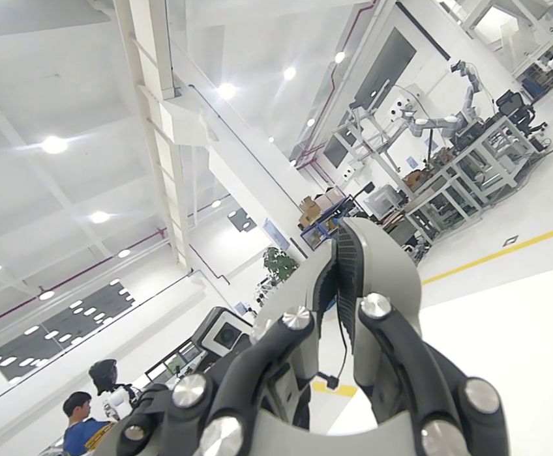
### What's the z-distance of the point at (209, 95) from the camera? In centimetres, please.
724.1 centimetres.

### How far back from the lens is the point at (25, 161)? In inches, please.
319.2 inches.

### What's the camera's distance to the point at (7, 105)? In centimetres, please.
695.3 centimetres.

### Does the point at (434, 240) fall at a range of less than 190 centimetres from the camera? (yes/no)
No.

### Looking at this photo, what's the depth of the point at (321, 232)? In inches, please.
224.1 inches.

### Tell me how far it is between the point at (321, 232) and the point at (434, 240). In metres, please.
2.206 metres.

